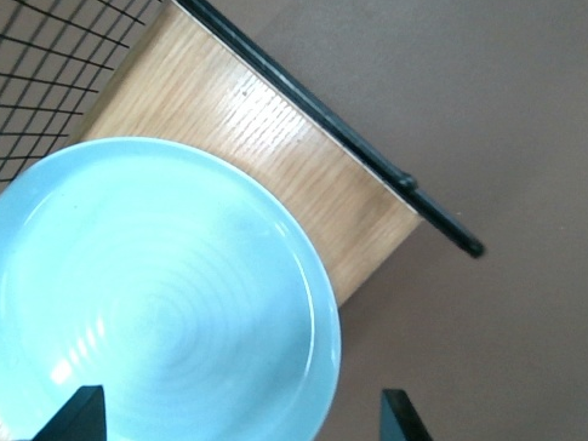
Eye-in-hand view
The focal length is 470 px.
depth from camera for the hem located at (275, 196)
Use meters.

I can't tell, because I don't see any hem.

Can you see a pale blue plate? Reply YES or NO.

YES

